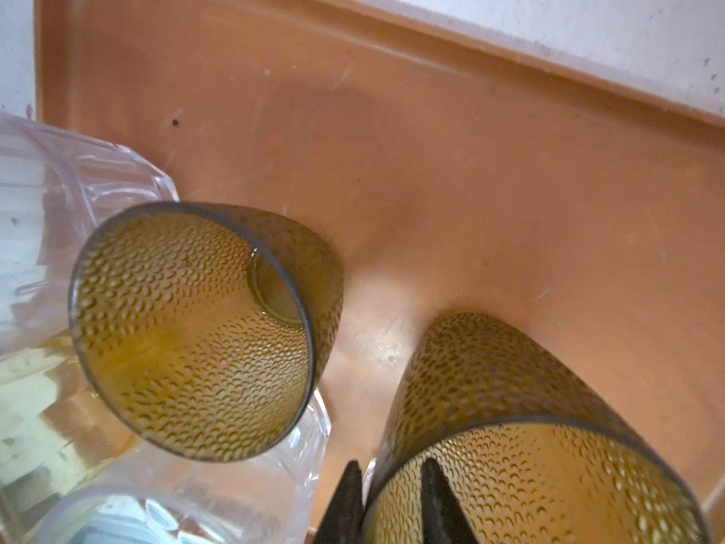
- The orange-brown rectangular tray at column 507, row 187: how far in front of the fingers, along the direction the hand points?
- Roughly 0.087 m.
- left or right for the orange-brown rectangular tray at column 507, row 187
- I'm going with right.
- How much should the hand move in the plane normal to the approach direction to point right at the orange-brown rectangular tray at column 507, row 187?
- It's 0.056 m right and 0.061 m up.
